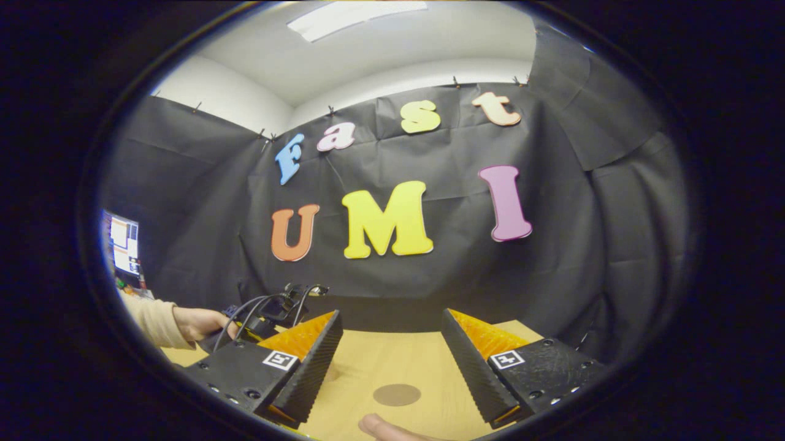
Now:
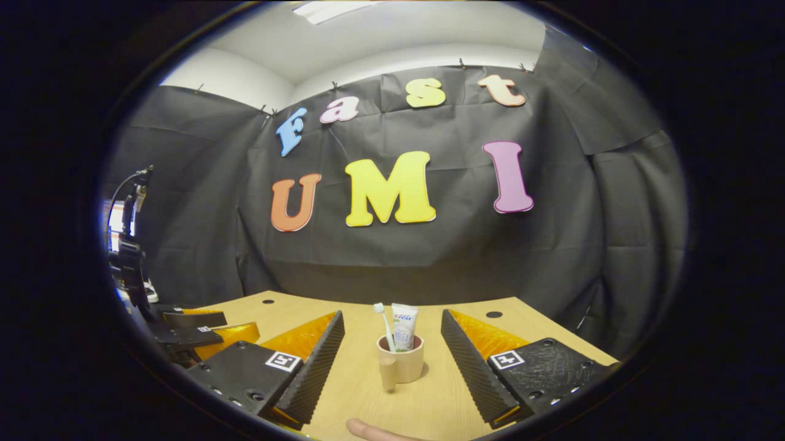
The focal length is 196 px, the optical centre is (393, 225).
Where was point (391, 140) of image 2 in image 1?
[387, 169]
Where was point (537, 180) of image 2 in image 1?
[535, 203]
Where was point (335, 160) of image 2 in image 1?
[332, 190]
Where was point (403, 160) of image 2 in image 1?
[399, 191]
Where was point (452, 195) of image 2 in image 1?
[449, 225]
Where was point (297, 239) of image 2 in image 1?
[297, 269]
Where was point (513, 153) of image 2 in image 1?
[509, 177]
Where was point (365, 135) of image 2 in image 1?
[361, 164]
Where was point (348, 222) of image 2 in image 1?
[346, 254]
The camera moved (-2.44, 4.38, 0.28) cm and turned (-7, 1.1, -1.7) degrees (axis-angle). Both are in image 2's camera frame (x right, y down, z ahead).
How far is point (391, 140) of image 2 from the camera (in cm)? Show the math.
Same point in image 1: (387, 169)
Lens distortion: too large to triangulate
Depth by eye: about 79.1 cm
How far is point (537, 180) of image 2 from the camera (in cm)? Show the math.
Same point in image 1: (535, 203)
Lens distortion: too large to triangulate
Depth by eye: about 53.8 cm
